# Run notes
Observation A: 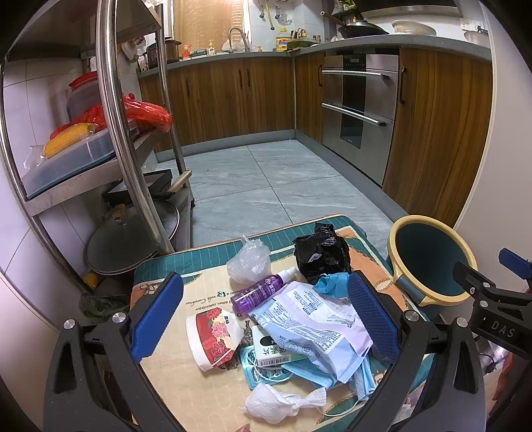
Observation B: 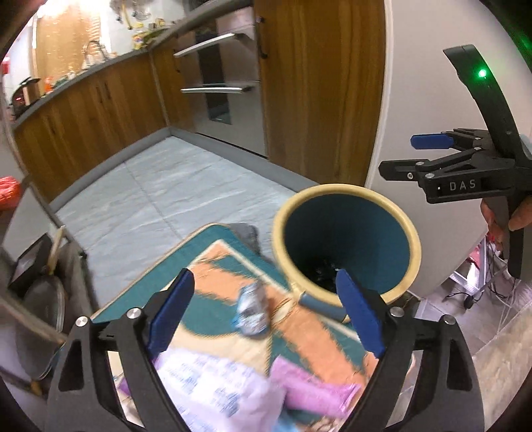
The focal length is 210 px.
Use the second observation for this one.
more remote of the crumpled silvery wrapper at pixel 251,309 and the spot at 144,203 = spot at 144,203
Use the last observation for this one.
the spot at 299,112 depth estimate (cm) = 54.2
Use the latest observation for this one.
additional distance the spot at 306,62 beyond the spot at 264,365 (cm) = 21.0
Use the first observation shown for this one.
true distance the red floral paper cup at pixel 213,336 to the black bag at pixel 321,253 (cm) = 20.6
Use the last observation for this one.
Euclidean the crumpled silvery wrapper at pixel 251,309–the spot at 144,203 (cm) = 83.6
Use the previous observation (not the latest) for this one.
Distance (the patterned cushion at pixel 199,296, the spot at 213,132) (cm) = 143.5
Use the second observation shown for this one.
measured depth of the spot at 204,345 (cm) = 23.0
